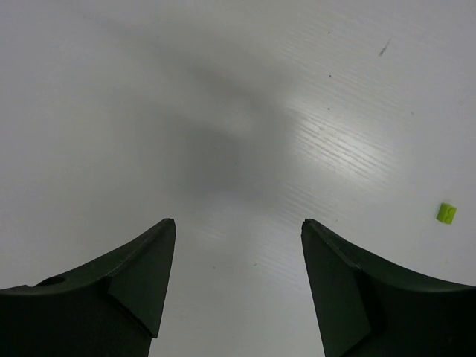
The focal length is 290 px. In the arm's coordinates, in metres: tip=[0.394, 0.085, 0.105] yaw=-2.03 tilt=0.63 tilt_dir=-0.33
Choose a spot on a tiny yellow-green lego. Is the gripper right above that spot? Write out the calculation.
Tiny yellow-green lego: pixel (445, 213)
Where the gripper would land: (250, 175)
Offset right in the image: about 0.175 m
Offset up in the image: about -0.032 m
Image right, in the arm's axes = (cos(yaw), sin(yaw)) = (cos(-2.03), sin(-2.03)) = (-0.443, -0.896)
Image up, in the arm's axes = (-sin(yaw), cos(yaw)) = (0.896, -0.443)
Move = offset right * image right + offset up * image up = 0.175 * (-0.443, -0.896) + (-0.032) * (0.896, -0.443) = (-0.106, -0.143) m
Target = tip + move = (0.394, 0.085) + (-0.106, -0.143) = (0.288, -0.058) m
Length of the move = sqrt((-0.106)^2 + (-0.143)^2) = 0.178 m
Lined up (within 0.02 m)? 0.178 >= 0.02, so no
